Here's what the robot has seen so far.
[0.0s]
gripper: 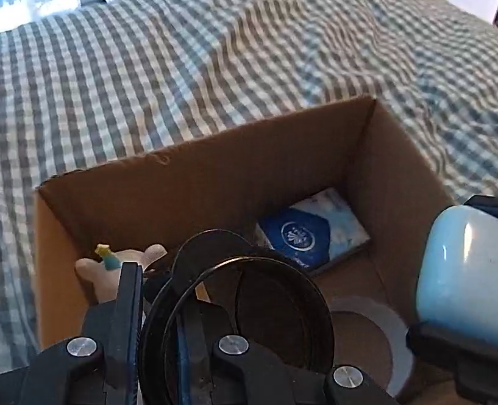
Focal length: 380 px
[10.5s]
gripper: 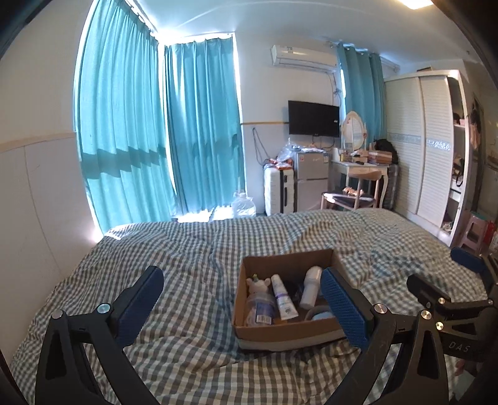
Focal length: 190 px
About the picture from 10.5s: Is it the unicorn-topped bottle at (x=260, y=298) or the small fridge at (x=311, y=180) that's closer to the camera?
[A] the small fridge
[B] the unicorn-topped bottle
B
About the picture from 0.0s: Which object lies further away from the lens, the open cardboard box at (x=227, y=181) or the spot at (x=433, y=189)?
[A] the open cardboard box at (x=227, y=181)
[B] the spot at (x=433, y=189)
A
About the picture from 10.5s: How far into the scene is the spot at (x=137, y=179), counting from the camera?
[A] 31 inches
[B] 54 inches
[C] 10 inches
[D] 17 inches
B
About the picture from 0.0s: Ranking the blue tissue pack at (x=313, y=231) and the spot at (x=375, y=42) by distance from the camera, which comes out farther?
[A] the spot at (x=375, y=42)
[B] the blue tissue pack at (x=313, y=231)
A
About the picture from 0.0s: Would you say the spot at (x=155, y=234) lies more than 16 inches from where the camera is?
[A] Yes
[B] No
B
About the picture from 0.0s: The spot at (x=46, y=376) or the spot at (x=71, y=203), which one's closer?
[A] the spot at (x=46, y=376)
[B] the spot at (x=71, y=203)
A
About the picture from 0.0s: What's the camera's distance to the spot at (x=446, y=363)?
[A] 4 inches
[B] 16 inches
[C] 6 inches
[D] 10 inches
A
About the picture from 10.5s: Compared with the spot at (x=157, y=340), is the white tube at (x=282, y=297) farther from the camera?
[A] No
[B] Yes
B
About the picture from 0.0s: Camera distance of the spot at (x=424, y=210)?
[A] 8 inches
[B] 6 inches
A
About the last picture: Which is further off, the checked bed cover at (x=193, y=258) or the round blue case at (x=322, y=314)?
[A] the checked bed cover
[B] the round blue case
A
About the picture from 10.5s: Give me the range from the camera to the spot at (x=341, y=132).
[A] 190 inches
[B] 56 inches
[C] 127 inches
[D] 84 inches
D
